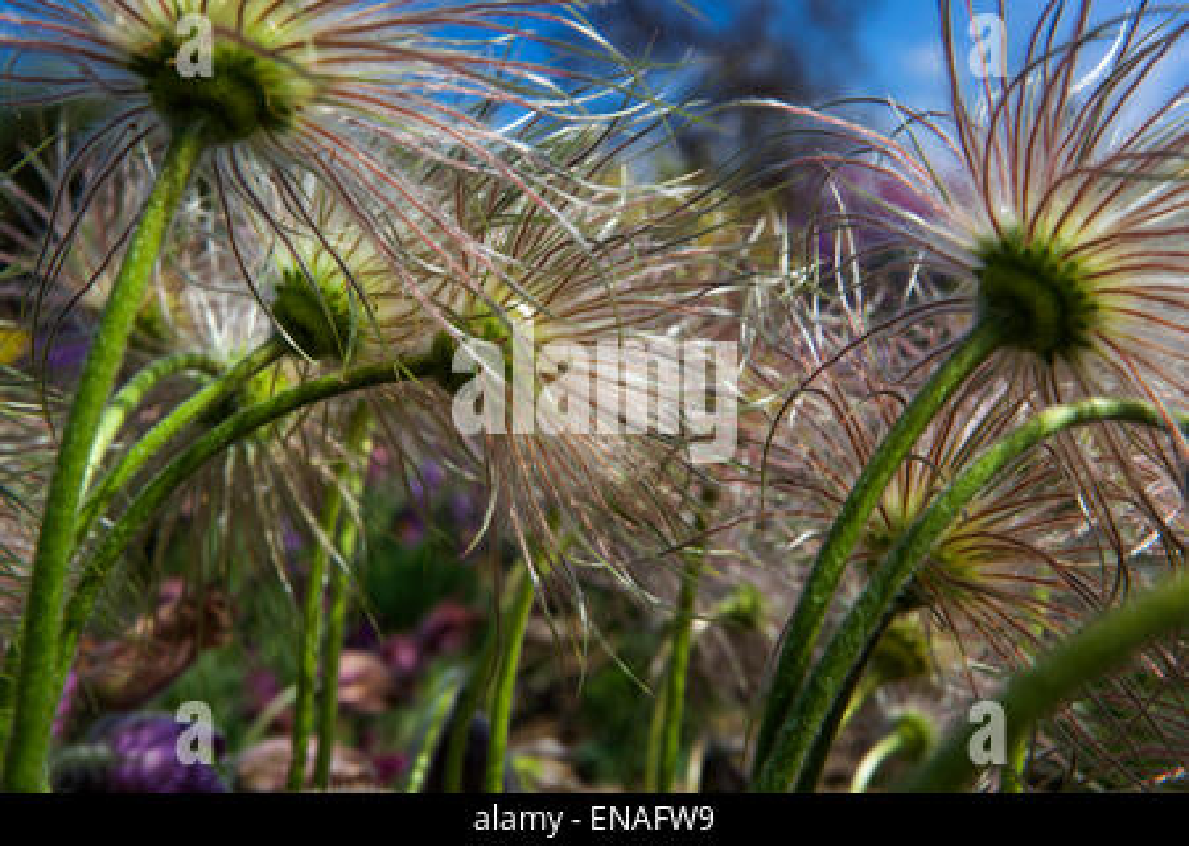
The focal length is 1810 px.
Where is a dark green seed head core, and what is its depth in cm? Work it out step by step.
Location: (1037, 297)
Edge pixels: (989, 244), (1081, 345)
Size in pixels = √((1081 - 989)² + (345 - 244)²) = 137 px
Real size ≈ 1.1 cm
Distance from the camera = focal length · real size / size in pixels = 1810 · 1.1 / 137 = 14.5 cm
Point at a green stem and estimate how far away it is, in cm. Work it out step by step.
Location: (854, 530)
Edge pixels: (754, 768), (981, 323)
Size in pixels = √((981 - 754)² + (768 - 323)²) = 500 px
Real size ≈ 3.7 cm
Distance from the camera = focal length · real size / size in pixels = 1810 · 3.7 / 500 = 13.4 cm
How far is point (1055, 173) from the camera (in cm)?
14.4
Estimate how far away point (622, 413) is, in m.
0.165
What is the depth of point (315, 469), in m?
0.197
